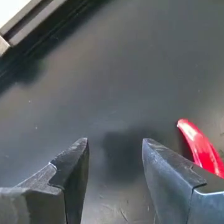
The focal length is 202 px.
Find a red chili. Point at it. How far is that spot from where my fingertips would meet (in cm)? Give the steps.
Where the fingertips would meet: pixel (118, 148), depth ≈ 11.0 cm
Red chili: pixel (203, 151), depth ≈ 10.5 cm
Ahead = object depth − fingertip depth = 10.5 − 11.0 = -0.5 cm
Right of the fingertips ≈ 4.4 cm
Down from the fingertips ≈ 0.1 cm
Straight-line distance = √(ahead² + right² + down²) = √((-0.5)² + 4.4² + 0.1²) = 4.4 cm
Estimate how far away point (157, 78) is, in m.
0.128
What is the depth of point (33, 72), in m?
0.151
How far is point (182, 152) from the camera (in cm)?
11.9
